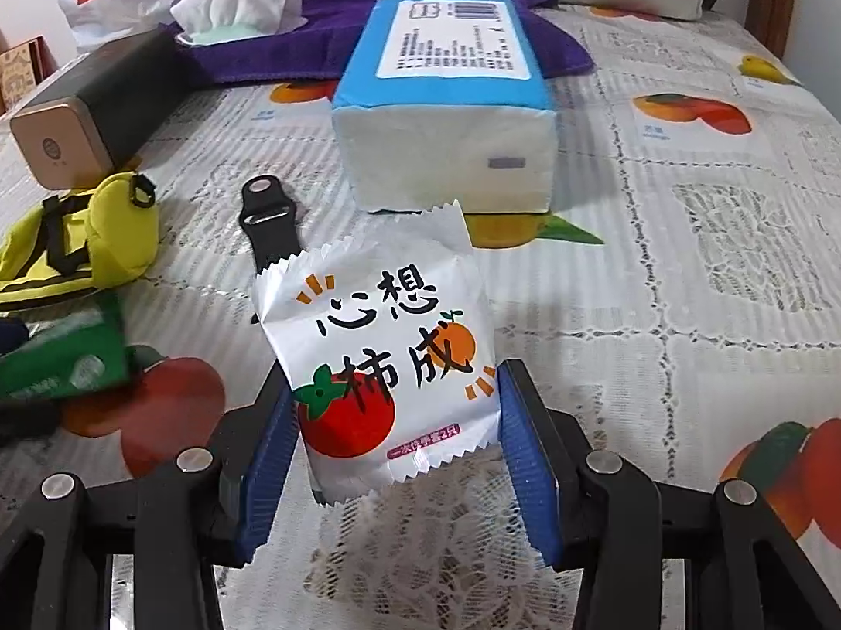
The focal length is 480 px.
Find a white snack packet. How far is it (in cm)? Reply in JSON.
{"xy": [379, 328], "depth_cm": 11.2}
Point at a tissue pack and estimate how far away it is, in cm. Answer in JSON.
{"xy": [443, 107], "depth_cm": 17.3}
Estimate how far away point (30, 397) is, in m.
0.141
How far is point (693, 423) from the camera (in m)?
0.125
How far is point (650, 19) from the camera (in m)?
0.407
